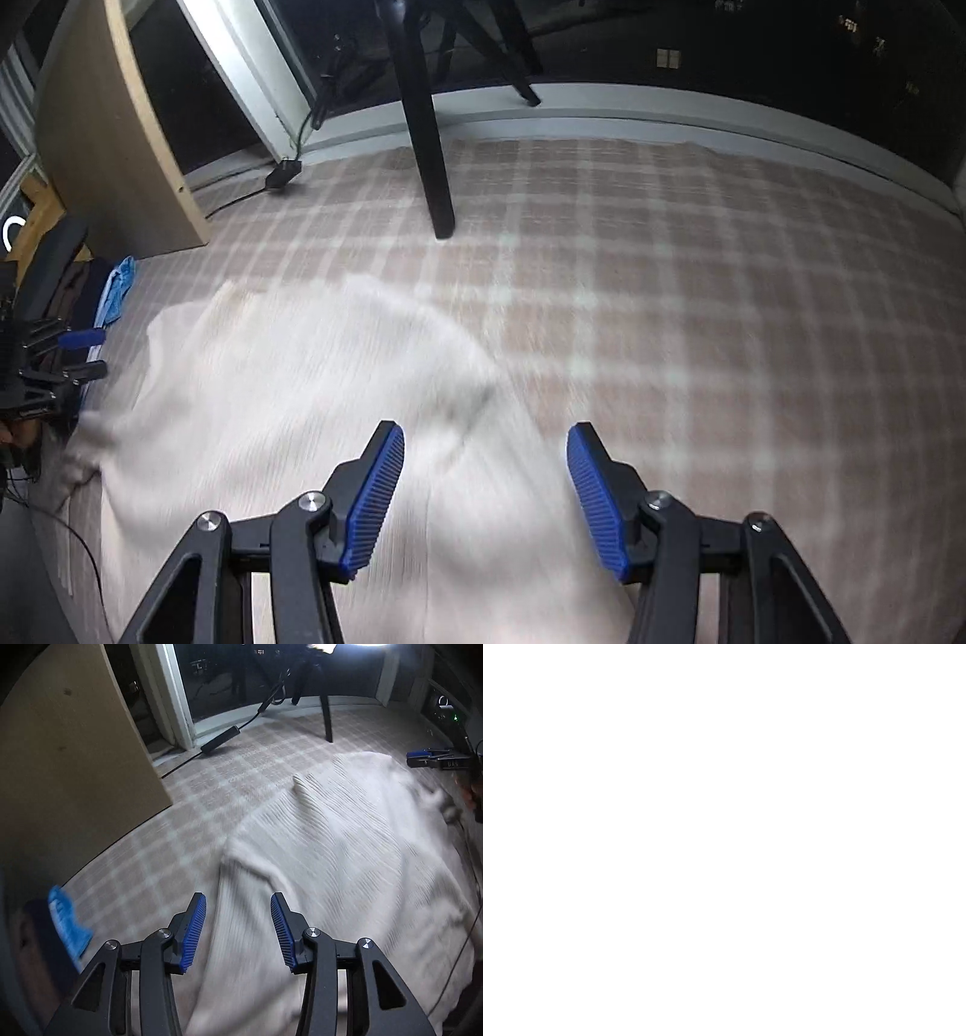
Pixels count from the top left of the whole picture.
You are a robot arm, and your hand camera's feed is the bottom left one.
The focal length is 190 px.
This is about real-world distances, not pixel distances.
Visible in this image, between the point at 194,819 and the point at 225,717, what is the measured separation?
19.5 centimetres

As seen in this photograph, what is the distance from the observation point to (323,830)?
164 mm

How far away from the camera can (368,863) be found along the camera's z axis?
0.146 meters

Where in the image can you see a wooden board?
(69,758)

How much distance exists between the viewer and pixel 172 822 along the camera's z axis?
0.597ft

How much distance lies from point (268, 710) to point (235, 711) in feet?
0.235

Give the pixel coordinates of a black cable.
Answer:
(223, 734)

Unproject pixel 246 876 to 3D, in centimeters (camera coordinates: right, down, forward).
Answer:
(0.6, 2.3, 15.2)

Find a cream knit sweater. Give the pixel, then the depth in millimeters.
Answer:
[347,855], 152 millimeters

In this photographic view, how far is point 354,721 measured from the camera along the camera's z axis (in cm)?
26.6

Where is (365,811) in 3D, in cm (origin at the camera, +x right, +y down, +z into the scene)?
(13.9, -4.1, 17.1)

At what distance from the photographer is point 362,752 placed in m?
0.218

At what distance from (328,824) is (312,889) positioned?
2.66 inches

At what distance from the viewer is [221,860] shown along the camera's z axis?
0.525 feet

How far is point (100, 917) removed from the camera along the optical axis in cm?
14.3

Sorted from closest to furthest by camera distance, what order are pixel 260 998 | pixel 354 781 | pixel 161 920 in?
pixel 260 998 < pixel 161 920 < pixel 354 781

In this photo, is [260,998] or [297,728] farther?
[297,728]

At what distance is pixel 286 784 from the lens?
191mm

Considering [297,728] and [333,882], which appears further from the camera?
[297,728]

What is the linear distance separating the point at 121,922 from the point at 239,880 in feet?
0.396
